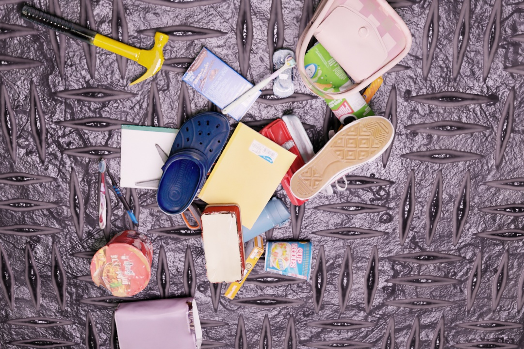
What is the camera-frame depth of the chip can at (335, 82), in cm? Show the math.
Opposite edges: (308, 49), (358, 119)
Physical size parallel to the image plane ≈ 18.2 cm
Size in pixels = sqrt((358 - 308)^2 + (119 - 49)^2) = 86 px
Focal length ≈ 450 px
Depth = focal length * physical size / size in pixels = 450 * 18.2 / 86 = 95.2 cm
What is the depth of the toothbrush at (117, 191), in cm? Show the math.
Opposite edges: (100, 160), (137, 225)
Physical size parallel to the image plane ≈ 17.9 cm
Size in pixels = sqrt((137 - 100)^2 + (225 - 160)^2) = 75 px
Depth = focal length * physical size / size in pixels = 450 * 17.9 / 75 = 107.4 cm
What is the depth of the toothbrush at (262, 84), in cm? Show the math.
Opposite edges: (221, 112), (294, 60)
Physical size parallel to the image plane ≈ 19.1 cm
Size in pixels = sqrt((294 - 221)^2 + (112 - 60)^2) = 90 px
Depth = focal length * physical size / size in pixels = 450 * 19.1 / 90 = 95.5 cm
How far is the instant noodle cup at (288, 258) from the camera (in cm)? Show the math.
Opposite edges: (265, 260), (311, 260)
Physical size parallel to the image plane ≈ 11.2 cm
Size in pixels = 311 - 265 = 46 px
Depth = focal length * physical size / size in pixels = 450 * 11.2 / 46 = 109.6 cm
